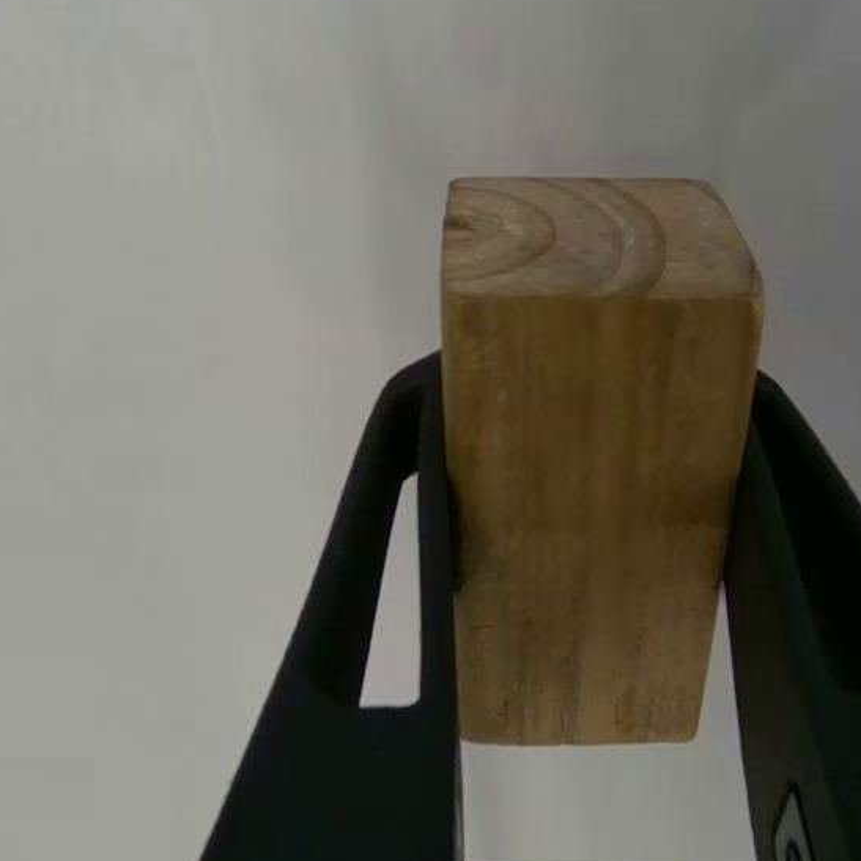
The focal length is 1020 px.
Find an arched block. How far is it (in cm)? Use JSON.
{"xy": [592, 447], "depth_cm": 10.5}
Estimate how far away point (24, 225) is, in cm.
15.9
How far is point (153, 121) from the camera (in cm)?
14.9
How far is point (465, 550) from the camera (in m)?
0.112
